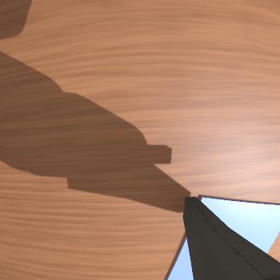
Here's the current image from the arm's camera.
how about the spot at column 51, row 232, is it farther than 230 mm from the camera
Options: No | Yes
No
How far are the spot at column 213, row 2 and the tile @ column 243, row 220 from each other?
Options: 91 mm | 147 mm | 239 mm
147 mm
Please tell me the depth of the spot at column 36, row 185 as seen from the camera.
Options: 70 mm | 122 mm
122 mm
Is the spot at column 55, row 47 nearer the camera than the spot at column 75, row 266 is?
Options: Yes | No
Yes
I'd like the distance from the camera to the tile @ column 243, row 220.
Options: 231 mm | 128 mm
128 mm
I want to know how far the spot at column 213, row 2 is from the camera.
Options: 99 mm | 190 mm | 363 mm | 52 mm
99 mm
